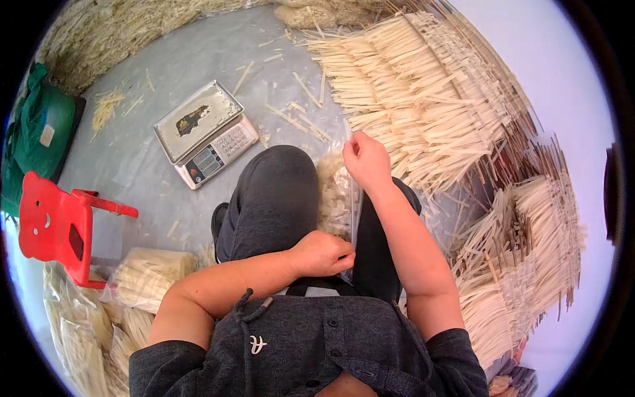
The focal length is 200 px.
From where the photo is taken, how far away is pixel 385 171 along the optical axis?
1.079 feet

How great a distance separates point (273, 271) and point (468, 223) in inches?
47.80

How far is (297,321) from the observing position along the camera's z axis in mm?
194

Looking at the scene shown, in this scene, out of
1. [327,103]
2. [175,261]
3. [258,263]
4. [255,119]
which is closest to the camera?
[258,263]

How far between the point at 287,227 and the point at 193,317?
22.6cm

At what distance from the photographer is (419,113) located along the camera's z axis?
81.7 centimetres

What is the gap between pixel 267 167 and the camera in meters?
0.389

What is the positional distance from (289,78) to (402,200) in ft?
2.780

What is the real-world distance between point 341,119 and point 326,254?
710 mm

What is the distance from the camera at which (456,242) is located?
34.60 inches

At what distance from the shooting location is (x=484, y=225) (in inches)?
29.40

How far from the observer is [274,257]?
1.093ft

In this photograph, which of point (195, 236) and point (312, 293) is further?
point (195, 236)

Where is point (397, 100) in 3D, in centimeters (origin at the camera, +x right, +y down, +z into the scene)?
(41.7, -45.6, 84.5)

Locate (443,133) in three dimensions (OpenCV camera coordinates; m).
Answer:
(0.617, -0.288, 0.769)

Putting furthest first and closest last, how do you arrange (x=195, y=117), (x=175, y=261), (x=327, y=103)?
1. (x=327, y=103)
2. (x=195, y=117)
3. (x=175, y=261)

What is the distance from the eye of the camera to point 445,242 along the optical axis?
85.1cm

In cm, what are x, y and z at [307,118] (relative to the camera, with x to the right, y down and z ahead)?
(-1.7, -33.1, 84.0)

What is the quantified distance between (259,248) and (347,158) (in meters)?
0.222

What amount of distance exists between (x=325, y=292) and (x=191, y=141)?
25.78 inches

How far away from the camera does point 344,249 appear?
34.4 cm

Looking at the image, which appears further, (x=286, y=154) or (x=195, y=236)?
(x=195, y=236)
